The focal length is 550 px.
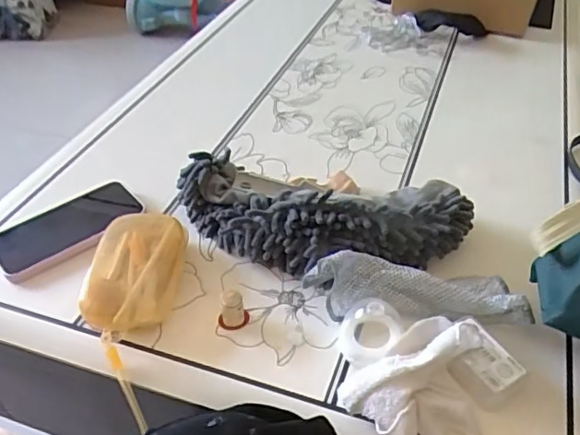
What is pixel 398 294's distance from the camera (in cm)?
53.9

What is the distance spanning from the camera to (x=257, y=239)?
590 mm

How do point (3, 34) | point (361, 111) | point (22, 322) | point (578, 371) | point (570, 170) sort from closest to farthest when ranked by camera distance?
point (578, 371), point (22, 322), point (570, 170), point (361, 111), point (3, 34)

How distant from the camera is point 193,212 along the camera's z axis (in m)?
0.66

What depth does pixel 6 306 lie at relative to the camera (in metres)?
0.58

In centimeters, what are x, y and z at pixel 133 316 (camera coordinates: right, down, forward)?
(-15.0, 9.5, 53.9)

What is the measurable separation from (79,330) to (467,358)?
369 millimetres

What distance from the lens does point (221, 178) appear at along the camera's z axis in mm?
642

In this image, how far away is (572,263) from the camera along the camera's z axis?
0.46 m

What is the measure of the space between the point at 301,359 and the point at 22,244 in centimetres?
34.1

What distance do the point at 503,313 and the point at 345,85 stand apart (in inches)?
19.78

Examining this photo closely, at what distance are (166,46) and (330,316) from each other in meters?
1.65

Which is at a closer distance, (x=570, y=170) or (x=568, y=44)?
(x=570, y=170)

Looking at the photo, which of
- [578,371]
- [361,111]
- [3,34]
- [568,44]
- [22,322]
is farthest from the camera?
[3,34]

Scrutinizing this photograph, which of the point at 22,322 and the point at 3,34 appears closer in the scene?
the point at 22,322

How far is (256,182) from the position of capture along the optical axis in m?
0.64

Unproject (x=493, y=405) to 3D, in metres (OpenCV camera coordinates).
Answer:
(0.174, 0.160, 0.460)

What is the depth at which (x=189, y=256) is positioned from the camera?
0.62 metres

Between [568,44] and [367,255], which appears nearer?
[367,255]

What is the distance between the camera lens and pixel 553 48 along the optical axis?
1000mm

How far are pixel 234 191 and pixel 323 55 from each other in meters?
0.45

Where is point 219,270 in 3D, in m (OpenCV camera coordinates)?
(-0.075, 0.057, 0.600)

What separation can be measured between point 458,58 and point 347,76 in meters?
0.25
